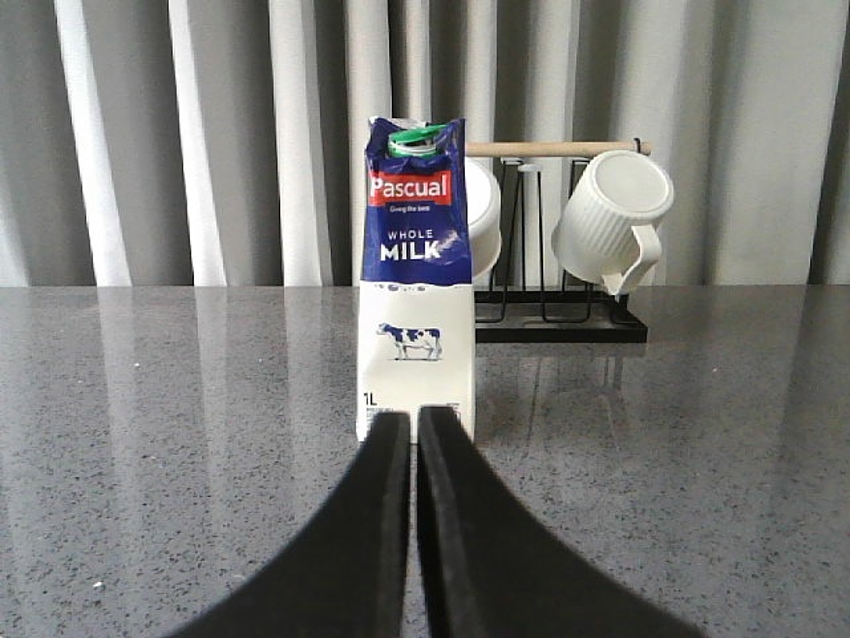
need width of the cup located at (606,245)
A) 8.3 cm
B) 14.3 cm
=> A
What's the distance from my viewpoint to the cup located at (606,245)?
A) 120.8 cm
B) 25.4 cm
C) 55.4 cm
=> C
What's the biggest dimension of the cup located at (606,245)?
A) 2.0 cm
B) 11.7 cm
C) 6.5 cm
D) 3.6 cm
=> B
